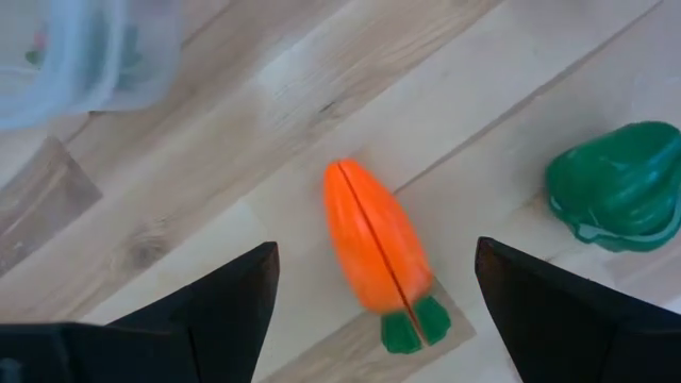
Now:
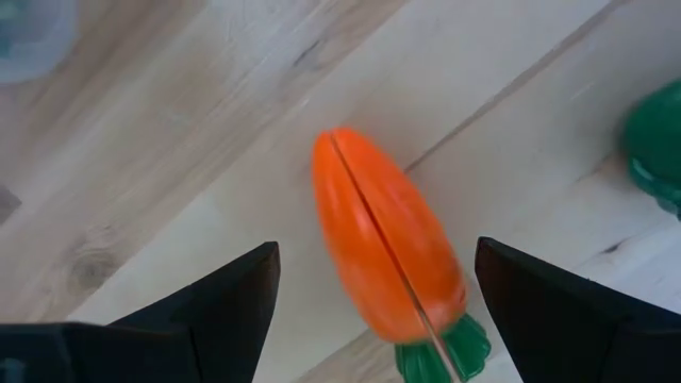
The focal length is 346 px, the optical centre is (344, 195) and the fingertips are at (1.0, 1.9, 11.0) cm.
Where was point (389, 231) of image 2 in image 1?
[381, 236]
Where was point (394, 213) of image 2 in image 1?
[384, 223]
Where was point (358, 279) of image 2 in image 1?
[355, 268]
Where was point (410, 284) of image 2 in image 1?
[394, 274]
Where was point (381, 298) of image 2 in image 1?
[372, 281]
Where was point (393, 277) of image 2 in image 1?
[382, 266]
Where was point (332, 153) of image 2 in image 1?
[340, 177]
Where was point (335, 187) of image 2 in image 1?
[341, 202]
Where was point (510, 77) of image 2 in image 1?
[469, 133]
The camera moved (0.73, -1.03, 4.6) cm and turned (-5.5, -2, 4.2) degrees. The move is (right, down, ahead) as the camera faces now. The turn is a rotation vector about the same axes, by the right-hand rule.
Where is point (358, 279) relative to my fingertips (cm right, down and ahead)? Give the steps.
In image 1: (355, 268)
Lens distortion: small
Corrected for the turn = (355, 268) rotated by (5.5, 2, -4.2) degrees = (371, 233)
Disparity in y = 233 - 279 = -46 px
Pixels from centre = 233 - 195 = 38 px
Depth = (focal length * move down - pixels from centre * move ahead) / disparity = (346 * (-1.03) - 38 * 4.6) / (-46) = (-356.38 - 174.8) / (-46) = -531.18 / (-46) = 11.5 cm
Right of the camera = (x - centre x) * depth / focal length = (358 - 344) * 11.5 / 346 = 0.5 cm
Down from the camera = (y - centre y) * depth / focal length = (279 - 195) * 11.5 / 346 = 2.8 cm
From the fingertips = (right, down, depth) - fingertips = (0.5, 2.8, 11.5) - (1.0, 1.9, 11.0) = (-0.5, 0.9, 0.5) cm
Would closing now pinch that exact spot? maybe
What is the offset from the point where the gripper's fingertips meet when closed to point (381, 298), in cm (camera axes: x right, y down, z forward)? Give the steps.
In image 1: (372, 281)
Lens distortion: small
Corrected for the turn = (372, 281) rotated by (5.5, 2, -4.2) degrees = (388, 244)
Disparity in y = 244 - 298 = -54 px
Pixels from centre = 244 - 195 = 49 px
Depth = (focal length * move down - pixels from centre * move ahead) / disparity = (346 * (-1.03) - 49 * 4.6) / (-54) = (-356.38 - 225.4) / (-54) = -581.78 / (-54) = 10.8 cm
Right of the camera = (x - centre x) * depth / focal length = (381 - 344) * 10.8 / 346 = 1.2 cm
Down from the camera = (y - centre y) * depth / focal length = (298 - 195) * 10.8 / 346 = 3.2 cm
From the fingertips = (right, down, depth) - fingertips = (1.2, 3.2, 10.8) - (1.0, 1.9, 11.0) = (0.2, 1.3, -0.2) cm
Would closing now pinch that exact spot? maybe
